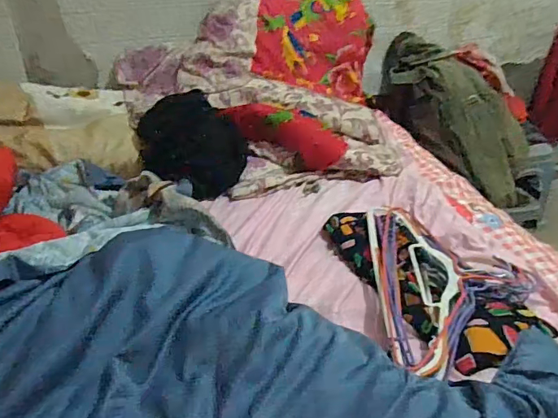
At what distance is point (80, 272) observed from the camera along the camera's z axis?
2.181ft

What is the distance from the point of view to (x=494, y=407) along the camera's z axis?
0.497 metres

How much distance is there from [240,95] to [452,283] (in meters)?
0.709

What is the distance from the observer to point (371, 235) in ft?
2.869

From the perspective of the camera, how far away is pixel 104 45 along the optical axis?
140.9 cm

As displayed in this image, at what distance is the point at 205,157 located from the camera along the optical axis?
112.1cm

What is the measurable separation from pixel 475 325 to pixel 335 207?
392mm

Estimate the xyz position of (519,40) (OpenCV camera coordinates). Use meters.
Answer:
(0.943, -0.657, 1.882)

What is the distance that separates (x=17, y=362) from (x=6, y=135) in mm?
664

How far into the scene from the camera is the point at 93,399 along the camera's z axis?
1.714ft

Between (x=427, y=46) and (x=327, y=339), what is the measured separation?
56.48 inches

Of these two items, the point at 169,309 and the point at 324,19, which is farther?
the point at 324,19

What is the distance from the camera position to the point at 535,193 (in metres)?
1.823

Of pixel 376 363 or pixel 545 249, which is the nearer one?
pixel 376 363

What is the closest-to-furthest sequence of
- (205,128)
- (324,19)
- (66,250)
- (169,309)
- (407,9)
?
(169,309), (66,250), (205,128), (324,19), (407,9)

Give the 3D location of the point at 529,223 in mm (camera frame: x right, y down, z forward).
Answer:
(1029, 64, 1931)

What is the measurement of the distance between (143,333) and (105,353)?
0.050 metres

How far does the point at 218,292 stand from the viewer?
0.654 metres

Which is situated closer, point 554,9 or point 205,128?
point 205,128

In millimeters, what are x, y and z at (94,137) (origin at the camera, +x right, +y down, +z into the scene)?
(-455, -174, 1164)

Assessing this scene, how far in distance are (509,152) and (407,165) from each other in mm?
693

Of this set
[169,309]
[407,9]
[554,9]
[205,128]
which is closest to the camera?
[169,309]

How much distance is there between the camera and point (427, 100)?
5.379 feet
